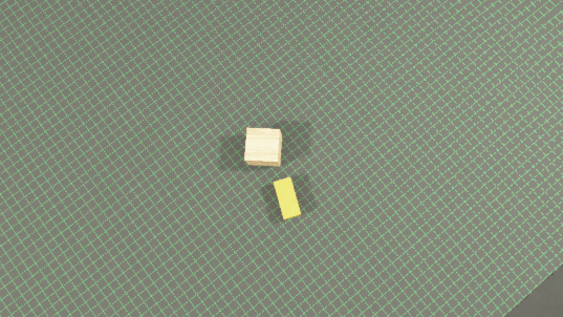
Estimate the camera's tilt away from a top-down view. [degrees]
10 deg

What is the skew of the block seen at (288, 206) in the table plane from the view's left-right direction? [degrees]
74 deg

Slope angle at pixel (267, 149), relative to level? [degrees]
0 deg

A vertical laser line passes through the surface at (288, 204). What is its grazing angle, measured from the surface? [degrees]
90 deg

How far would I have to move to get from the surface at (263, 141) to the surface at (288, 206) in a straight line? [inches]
3.9 inches

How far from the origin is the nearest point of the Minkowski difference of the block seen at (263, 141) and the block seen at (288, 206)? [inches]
0.9 inches

